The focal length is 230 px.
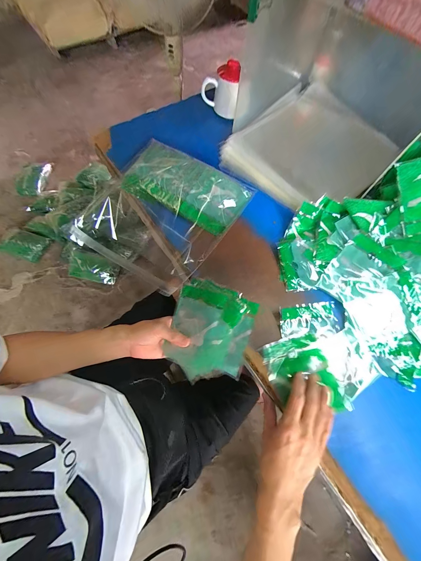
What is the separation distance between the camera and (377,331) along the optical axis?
415 mm

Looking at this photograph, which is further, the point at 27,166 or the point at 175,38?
the point at 27,166

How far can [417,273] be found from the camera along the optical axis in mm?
419

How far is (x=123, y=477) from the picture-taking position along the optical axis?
34.7 centimetres

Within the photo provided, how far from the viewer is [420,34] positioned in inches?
10.82

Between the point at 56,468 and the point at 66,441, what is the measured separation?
1.06 inches

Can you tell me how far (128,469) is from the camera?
357 millimetres

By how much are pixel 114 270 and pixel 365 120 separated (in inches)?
45.45

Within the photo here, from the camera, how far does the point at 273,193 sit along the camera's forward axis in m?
0.585

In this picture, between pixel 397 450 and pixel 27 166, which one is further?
pixel 27 166

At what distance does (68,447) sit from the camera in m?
0.272

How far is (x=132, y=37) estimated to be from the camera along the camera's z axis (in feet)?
6.155

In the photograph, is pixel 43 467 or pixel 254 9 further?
pixel 254 9

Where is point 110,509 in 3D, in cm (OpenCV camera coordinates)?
(-13.4, 30.8, 30.5)

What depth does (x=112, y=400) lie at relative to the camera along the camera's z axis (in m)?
0.400

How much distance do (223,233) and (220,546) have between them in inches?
43.94

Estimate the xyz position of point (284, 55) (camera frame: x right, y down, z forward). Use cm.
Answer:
(19.6, -59.3, 59.8)

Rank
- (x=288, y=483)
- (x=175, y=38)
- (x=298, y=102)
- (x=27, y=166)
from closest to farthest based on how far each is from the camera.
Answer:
(x=288, y=483)
(x=298, y=102)
(x=175, y=38)
(x=27, y=166)

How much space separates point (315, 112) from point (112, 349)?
792 millimetres

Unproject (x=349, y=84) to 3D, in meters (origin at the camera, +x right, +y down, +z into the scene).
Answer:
(0.352, -0.495, 0.572)

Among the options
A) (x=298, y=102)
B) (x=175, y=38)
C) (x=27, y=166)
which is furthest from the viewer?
(x=27, y=166)

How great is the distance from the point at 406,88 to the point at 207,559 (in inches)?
61.09

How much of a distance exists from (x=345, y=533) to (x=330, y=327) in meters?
1.009
